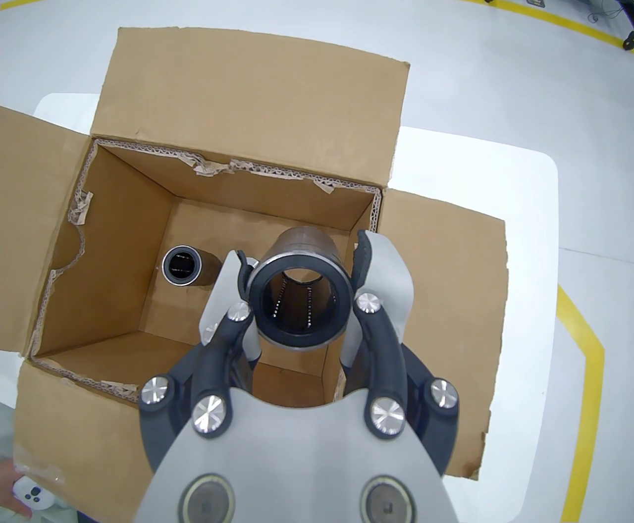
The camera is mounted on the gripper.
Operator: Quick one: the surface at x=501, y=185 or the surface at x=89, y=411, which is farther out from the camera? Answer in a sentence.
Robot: My answer is the surface at x=501, y=185.
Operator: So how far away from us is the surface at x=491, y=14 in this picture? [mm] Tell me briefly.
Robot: Looks like 1194 millimeters.
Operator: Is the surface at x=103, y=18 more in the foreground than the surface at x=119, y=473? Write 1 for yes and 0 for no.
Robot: 0
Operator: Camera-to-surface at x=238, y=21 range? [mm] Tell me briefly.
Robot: Roughly 1226 millimeters from the viewpoint.
